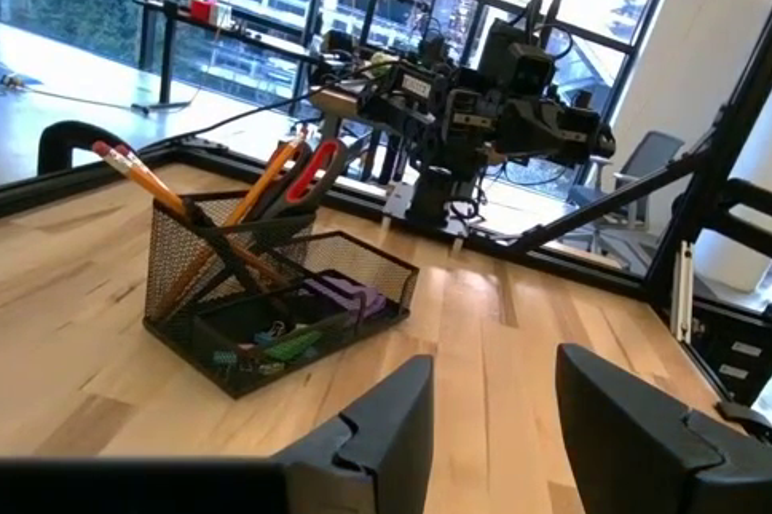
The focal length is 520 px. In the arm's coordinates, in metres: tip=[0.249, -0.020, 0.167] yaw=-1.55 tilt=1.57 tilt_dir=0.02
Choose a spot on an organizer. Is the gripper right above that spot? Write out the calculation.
Organizer: at (249, 323)
Spot straight below the gripper: below the image
Gap right in the image ~ -0.123 m
Gap up in the image ~ 0.261 m
Image right, in the arm's axes = (cos(yaw), sin(yaw)) = (cos(-1.55), sin(-1.55)) = (0.021, -1.000)
Image up, in the arm's axes = (-sin(yaw), cos(yaw)) = (1.000, 0.021)
Move = gap right * image right + gap up * image up = -0.123 * (0.021, -1.000) + 0.261 * (1.000, 0.021) = (0.258, 0.128) m
Goal = tip + move = (0.249, -0.020) + (0.258, 0.128) = (0.507, 0.108) m
Distance to move = sqrt(0.258**2 + 0.128**2) = 0.288 m
Lined up (within 0.02 m)? 0.288 >= 0.02, so no
